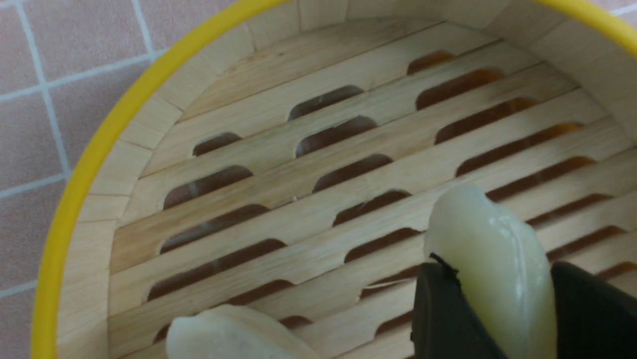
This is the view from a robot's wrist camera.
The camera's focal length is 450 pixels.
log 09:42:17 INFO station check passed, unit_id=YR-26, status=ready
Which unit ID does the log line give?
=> YR-26
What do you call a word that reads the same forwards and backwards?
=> A palindrome
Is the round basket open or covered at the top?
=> Open, with no lid on
Need depth of the slatted floor @ (308, 214) from the camera. Roughly is fine.
=> The slatted floor @ (308, 214) sits about 7 inches away.
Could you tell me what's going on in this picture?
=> The camera looks down into a round, light wooden basket with a yellow rim and a slatted base. Two pale, dumpling-like pieces are in view, and one of them is between the dark fingers of a gripper.
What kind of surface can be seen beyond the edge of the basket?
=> It is a pinkish tiled surface with pale lines between the tiles.
depth from camera for the surface at (442, 335)
Roughly is fine.
=> Estimated at 3 inches.
